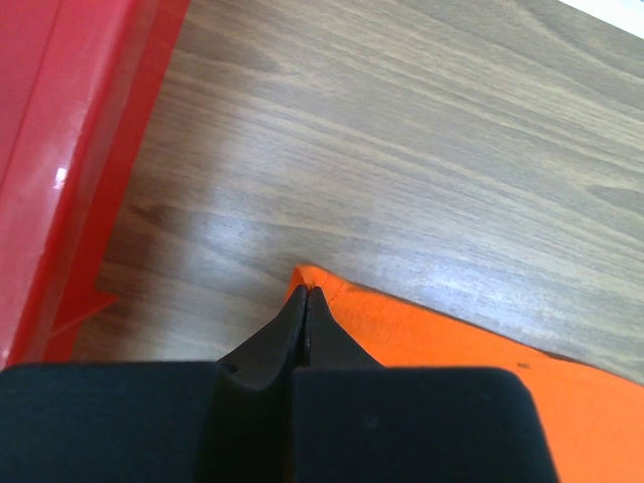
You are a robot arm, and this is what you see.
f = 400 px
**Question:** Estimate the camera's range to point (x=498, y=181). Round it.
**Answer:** The estimated depth of point (x=498, y=181) from the camera is 17 cm.

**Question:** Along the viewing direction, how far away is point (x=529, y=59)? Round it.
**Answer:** Seen from the camera, point (x=529, y=59) lies at a depth of 17 cm.

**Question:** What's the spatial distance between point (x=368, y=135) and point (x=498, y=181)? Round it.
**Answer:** The straight-line distance between point (x=368, y=135) and point (x=498, y=181) is 6 cm.

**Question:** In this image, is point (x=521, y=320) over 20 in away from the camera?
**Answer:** no

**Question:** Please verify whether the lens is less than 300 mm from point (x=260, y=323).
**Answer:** yes

